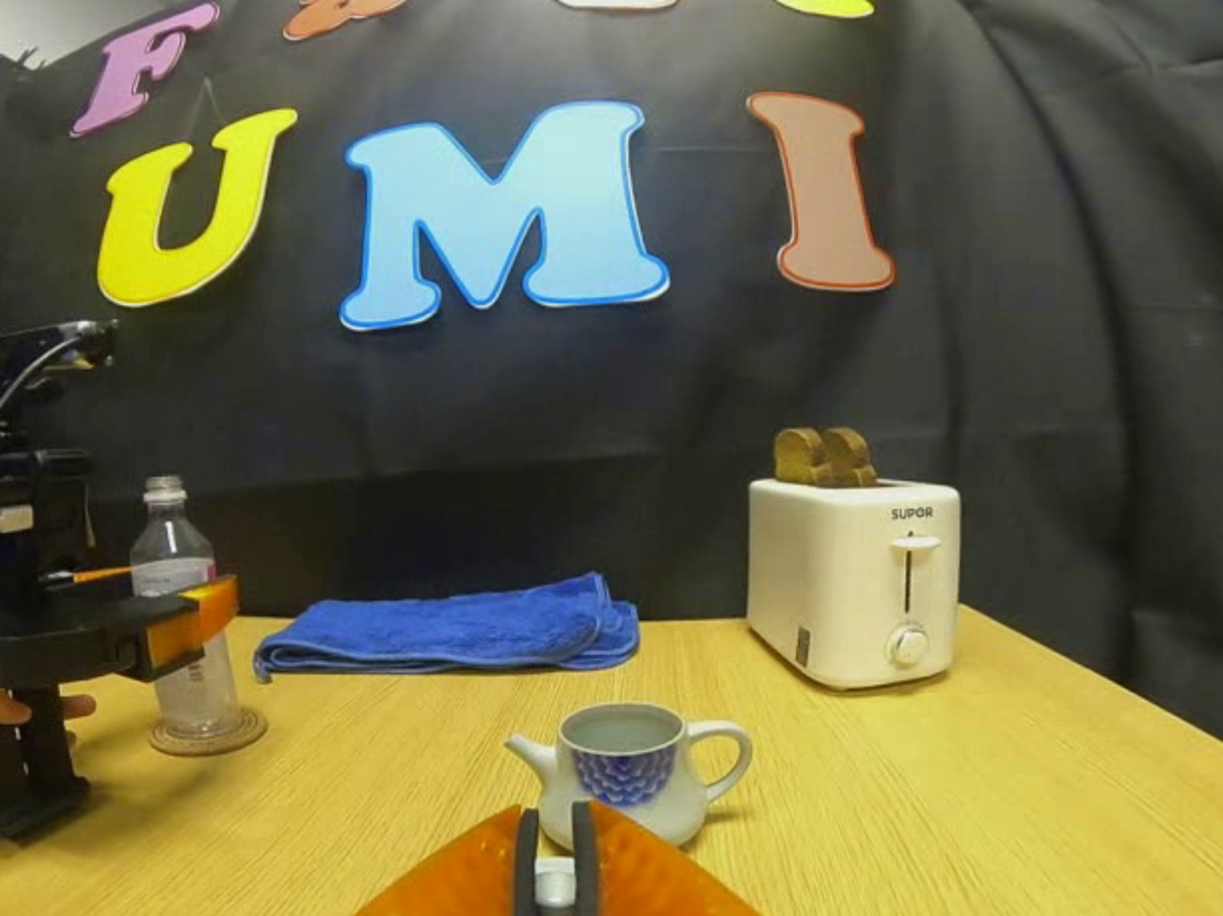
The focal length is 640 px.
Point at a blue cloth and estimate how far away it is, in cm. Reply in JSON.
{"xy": [557, 625], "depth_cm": 56.9}
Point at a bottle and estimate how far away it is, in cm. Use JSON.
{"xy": [168, 555], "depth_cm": 36.2}
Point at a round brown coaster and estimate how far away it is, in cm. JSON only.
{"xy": [194, 745], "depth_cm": 37.0}
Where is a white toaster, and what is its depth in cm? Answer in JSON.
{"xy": [850, 545], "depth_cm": 41.5}
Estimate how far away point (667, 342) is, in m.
0.630
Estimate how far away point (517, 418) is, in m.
0.654
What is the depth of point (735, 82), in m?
0.579
